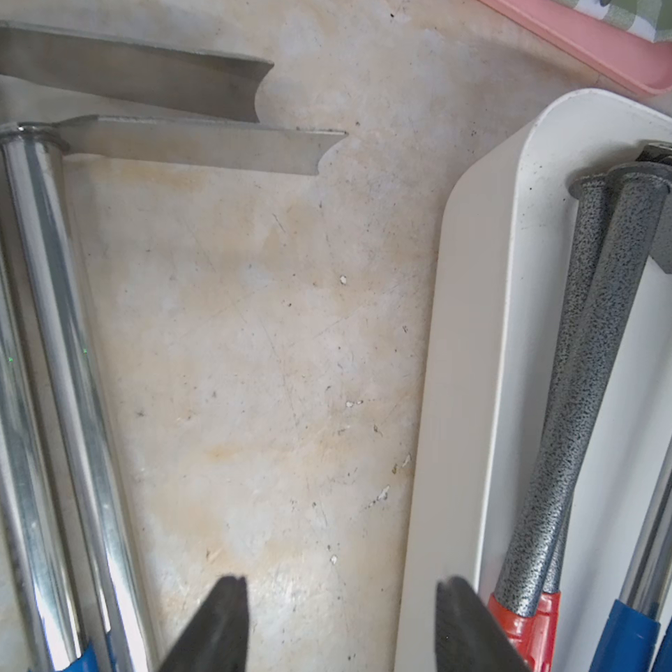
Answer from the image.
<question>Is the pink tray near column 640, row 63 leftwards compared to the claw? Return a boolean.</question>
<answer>false</answer>
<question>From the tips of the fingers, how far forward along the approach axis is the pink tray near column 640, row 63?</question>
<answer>30.4 centimetres more.</answer>
